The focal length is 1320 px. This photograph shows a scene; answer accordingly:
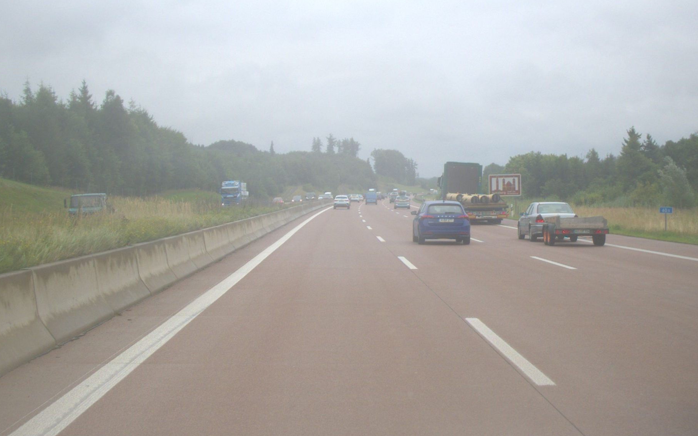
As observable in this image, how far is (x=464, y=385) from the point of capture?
11007 mm

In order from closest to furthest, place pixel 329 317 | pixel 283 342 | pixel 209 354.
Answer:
pixel 209 354, pixel 283 342, pixel 329 317

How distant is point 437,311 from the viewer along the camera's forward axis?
18.0 m

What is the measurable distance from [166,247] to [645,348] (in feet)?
35.4

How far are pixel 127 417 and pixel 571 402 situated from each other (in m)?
3.34

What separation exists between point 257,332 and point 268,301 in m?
4.65

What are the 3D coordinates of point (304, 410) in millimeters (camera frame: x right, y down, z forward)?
(-329, 1407, 9707)

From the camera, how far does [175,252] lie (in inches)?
923

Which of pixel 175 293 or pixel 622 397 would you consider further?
pixel 175 293

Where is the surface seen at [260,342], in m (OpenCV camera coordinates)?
(-0.96, 1.34, 14.17)

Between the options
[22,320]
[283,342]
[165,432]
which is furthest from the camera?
[283,342]

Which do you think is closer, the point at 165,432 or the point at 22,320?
the point at 165,432

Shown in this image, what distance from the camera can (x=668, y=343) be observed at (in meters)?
14.3

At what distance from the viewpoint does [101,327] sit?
1515 cm

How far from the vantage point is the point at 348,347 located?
13740 mm

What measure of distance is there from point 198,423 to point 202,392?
1.57 m

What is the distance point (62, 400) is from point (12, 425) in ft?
4.02

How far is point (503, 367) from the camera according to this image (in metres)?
11.9

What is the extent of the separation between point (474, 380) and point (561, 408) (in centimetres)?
156

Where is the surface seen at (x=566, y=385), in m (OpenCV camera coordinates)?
(1.81, 1.38, 10.92)

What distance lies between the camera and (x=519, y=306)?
1900cm

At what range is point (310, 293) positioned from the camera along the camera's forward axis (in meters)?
21.4
